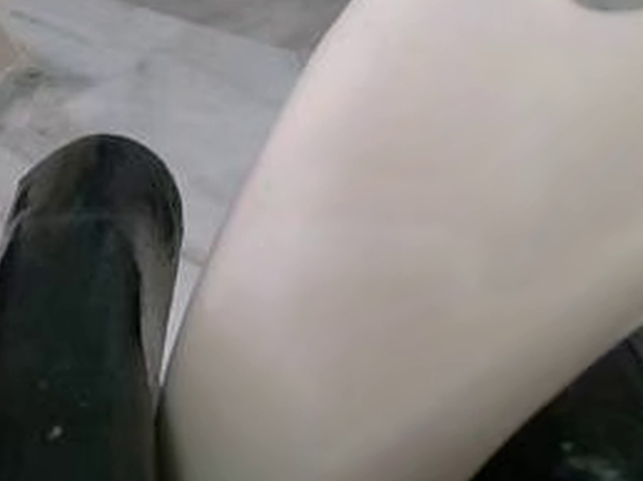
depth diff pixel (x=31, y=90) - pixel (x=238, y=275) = 48.2 inches
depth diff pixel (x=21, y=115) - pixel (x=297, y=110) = 46.4 inches
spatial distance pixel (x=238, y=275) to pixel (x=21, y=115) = 49.3 inches
